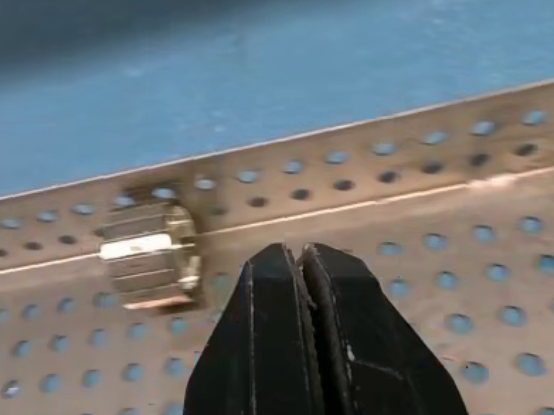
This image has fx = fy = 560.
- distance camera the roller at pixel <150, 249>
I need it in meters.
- 0.178 meters
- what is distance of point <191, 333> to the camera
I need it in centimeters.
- 18.4 centimeters
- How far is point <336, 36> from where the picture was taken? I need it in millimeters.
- 263 millimeters
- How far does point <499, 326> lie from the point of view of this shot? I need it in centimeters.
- 16.5 centimeters
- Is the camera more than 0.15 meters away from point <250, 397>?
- No
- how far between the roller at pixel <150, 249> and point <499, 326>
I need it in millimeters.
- 106 millimeters
